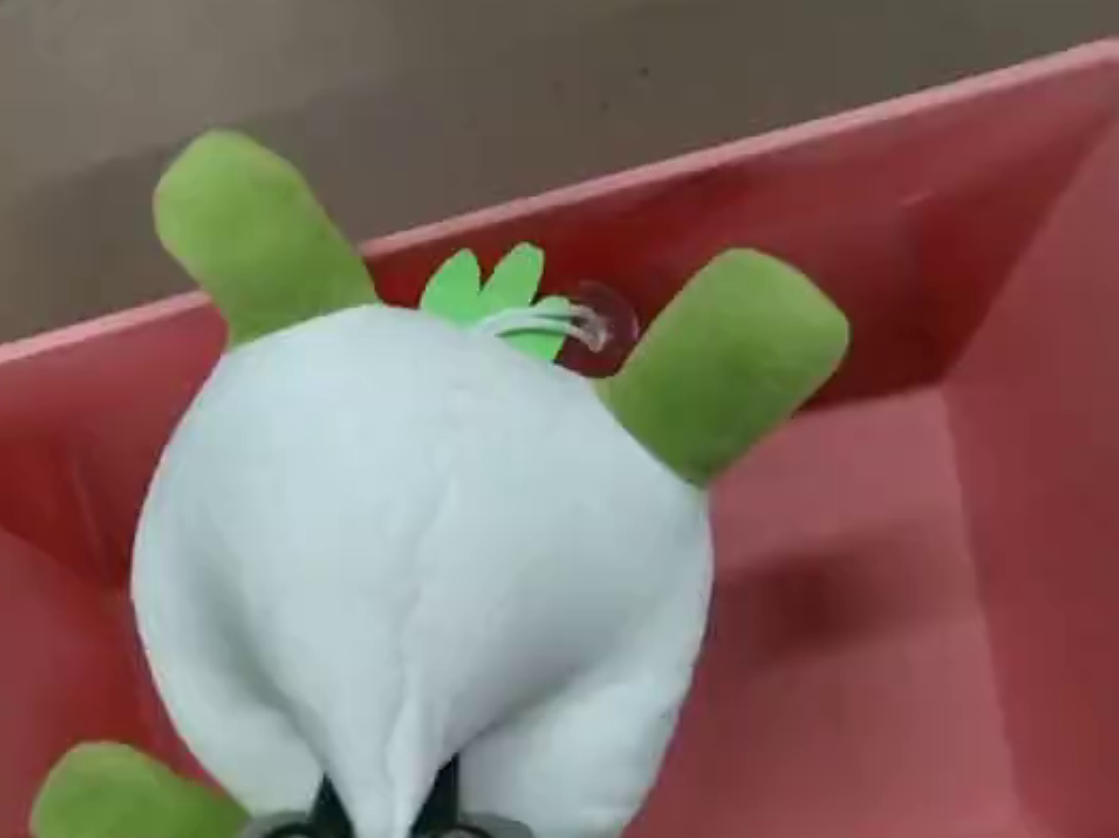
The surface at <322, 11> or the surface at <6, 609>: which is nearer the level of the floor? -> The surface at <322, 11>.
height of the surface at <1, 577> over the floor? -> ~0.055 metres.
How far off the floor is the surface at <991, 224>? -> ~0.045 metres.
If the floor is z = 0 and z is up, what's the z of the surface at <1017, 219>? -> ~0.056 metres.
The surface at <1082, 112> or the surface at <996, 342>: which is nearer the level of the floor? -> The surface at <996, 342>.
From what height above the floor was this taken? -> ~0.290 metres.
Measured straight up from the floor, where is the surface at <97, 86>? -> ~0.000 metres.
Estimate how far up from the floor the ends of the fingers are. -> ~0.143 metres.
